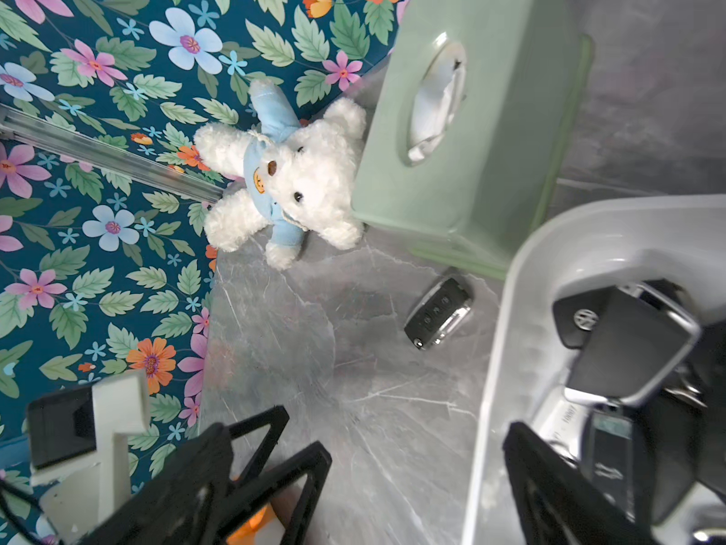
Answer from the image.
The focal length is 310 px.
Between point (x=537, y=454) and point (x=564, y=280), the lens is nearest to point (x=537, y=454).
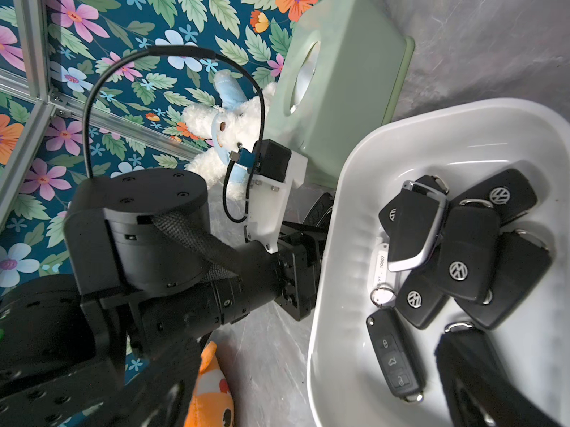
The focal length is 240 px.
Between point (x=165, y=93) and point (x=436, y=44), the lens is nearest to point (x=436, y=44).
